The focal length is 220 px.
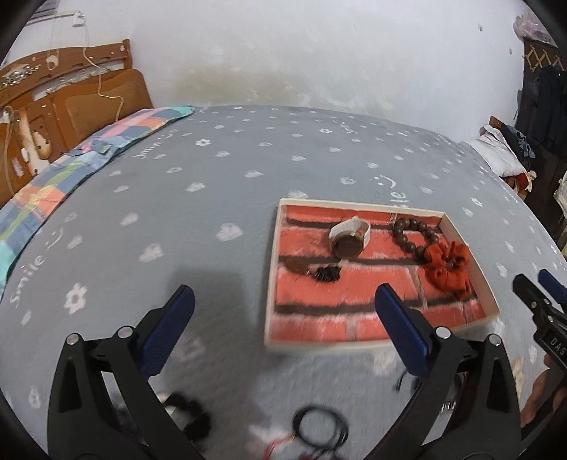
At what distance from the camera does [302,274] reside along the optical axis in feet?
0.92

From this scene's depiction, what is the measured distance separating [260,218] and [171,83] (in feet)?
4.40

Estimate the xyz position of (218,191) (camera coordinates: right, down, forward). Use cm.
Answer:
(-13.1, -7.1, 42.9)

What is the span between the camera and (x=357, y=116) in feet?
3.59

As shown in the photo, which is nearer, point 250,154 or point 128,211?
point 128,211

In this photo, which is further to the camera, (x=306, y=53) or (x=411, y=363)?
(x=306, y=53)

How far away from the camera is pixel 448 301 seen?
0.775 ft

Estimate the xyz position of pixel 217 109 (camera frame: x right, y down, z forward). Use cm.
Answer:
(-36.9, -65.5, 107.6)

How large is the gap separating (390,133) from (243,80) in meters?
0.88

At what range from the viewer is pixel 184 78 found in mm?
1053

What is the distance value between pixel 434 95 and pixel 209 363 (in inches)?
66.32

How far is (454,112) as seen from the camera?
1.03 meters

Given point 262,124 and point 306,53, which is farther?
point 306,53

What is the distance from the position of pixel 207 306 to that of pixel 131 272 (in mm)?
134

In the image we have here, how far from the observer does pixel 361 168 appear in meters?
0.55

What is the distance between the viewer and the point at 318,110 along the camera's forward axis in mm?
1109

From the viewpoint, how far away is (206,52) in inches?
37.39

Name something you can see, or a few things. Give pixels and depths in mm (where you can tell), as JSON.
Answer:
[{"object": "white pillow", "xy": [500, 152]}, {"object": "white-strap watch", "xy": [349, 237], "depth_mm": 283}, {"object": "wooden headboard", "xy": [71, 106]}, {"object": "shallow cream tray", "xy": [275, 269], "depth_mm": 260}, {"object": "brown bead bracelet", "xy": [413, 234]}, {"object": "red scrunchie", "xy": [448, 267], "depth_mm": 251}]
